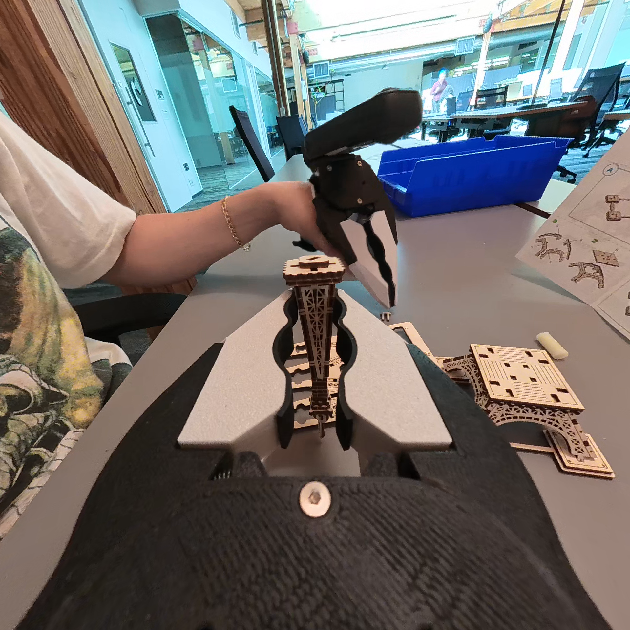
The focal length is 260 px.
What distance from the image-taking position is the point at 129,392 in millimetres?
241

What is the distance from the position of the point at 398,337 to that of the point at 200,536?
78mm

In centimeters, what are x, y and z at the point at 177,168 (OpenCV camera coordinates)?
(-219.5, -234.7, 422.4)

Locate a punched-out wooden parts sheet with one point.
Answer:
(409,332)

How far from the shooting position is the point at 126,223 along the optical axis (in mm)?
333

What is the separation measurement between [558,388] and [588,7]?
7717mm

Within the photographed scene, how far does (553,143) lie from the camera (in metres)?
0.462

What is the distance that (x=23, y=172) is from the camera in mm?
257

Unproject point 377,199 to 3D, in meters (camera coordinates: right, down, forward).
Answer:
(0.066, -0.122, 0.280)

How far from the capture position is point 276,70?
406.8 centimetres

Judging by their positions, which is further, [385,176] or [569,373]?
[385,176]

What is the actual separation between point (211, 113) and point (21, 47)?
16.913 feet

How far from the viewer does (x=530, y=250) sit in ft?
1.007

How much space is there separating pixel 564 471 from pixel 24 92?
104.5 cm

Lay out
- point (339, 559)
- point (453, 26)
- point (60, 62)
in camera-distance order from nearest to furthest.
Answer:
point (339, 559)
point (60, 62)
point (453, 26)

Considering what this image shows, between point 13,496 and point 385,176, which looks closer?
point 13,496

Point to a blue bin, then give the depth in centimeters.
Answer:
(477, 177), 49.0 centimeters

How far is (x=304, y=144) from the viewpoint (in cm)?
26.7

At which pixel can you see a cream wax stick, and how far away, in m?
(552,345), 0.221 m

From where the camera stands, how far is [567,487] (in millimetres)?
148
